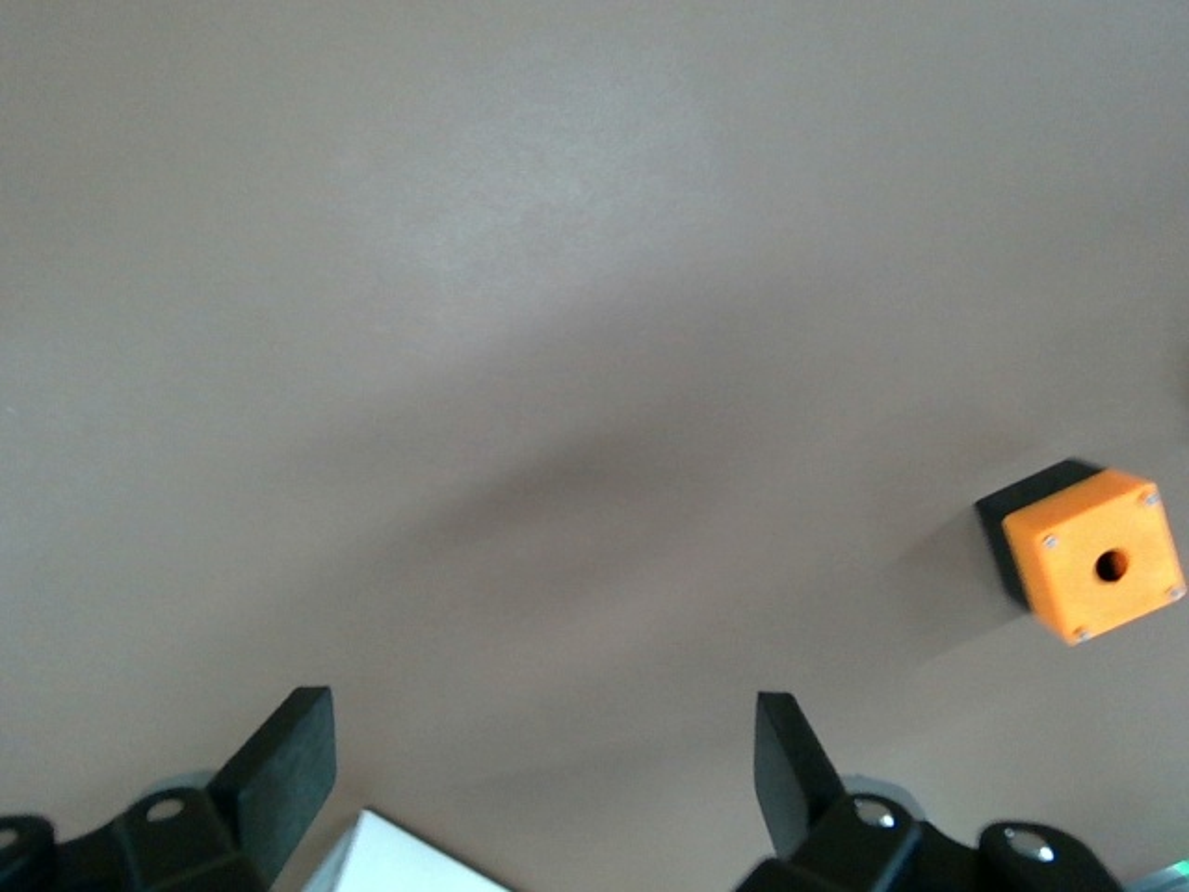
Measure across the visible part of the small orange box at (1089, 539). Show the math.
Real size ≈ 8.5 cm
Edge pixels: (1067, 487), (1125, 622)
Apparent size = √((1125 − 1067)² + (622 − 487)²) = 147 px
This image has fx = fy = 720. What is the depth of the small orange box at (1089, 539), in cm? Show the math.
Distance = focal length × real size / apparent size = 720 × 8.5 / 147 = 41.6 cm
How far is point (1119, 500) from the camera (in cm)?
40.0
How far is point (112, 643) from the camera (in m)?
0.450
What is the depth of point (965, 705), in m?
0.498
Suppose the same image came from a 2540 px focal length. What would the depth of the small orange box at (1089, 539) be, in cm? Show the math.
Distance = focal length × real size / apparent size = 2540 × 8.5 / 147 = 146.9 cm
